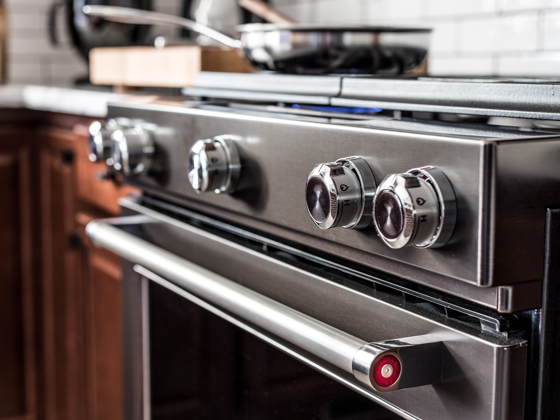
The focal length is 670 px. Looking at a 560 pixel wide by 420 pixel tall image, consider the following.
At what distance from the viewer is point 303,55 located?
0.78 meters

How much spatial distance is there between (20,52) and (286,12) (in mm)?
904

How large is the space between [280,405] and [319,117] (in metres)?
0.24

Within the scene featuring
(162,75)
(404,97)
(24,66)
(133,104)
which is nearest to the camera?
(404,97)

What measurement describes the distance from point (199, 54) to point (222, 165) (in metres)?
0.43

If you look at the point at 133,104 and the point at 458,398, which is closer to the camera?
the point at 458,398

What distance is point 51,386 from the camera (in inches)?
62.3

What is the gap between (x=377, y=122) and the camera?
478 mm

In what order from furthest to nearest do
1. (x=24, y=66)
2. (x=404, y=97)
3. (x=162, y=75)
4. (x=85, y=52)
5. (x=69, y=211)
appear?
(x=24, y=66)
(x=85, y=52)
(x=69, y=211)
(x=162, y=75)
(x=404, y=97)

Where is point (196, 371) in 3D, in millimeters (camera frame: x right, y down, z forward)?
(-89, 172, 712)

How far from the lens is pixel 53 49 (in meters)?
2.15

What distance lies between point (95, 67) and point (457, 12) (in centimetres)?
70

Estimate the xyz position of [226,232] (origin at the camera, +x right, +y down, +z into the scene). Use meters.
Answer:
(-0.05, 0.02, 0.66)

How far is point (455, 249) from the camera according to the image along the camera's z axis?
37 cm

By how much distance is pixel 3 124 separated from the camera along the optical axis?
1549 millimetres

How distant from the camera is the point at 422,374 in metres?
0.39

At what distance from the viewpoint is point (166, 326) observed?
77cm

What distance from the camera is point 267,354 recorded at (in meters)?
0.58

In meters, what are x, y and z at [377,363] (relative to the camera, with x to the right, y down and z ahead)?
(0.06, 0.09, 0.38)

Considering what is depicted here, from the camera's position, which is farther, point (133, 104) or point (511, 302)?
point (133, 104)

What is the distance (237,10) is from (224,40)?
1.50 ft

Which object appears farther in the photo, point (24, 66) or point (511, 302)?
point (24, 66)

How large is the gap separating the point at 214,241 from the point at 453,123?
274 mm
